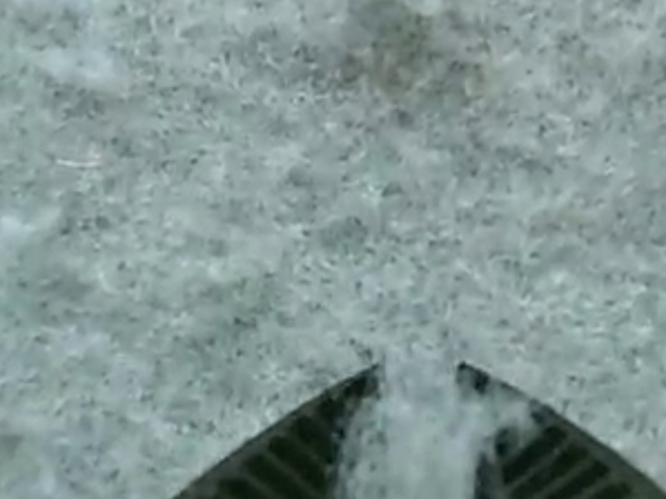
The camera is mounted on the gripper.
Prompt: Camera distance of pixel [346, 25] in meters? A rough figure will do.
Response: Around 0.14 metres

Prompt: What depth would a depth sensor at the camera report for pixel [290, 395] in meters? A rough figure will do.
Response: Around 0.14 metres

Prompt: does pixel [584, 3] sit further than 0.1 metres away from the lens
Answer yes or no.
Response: Yes

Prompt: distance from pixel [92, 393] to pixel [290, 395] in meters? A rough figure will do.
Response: Around 0.03 metres

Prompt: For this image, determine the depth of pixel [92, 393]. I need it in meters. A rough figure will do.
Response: Around 0.14 metres

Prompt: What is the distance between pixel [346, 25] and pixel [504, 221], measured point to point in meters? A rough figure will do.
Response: Around 0.04 metres

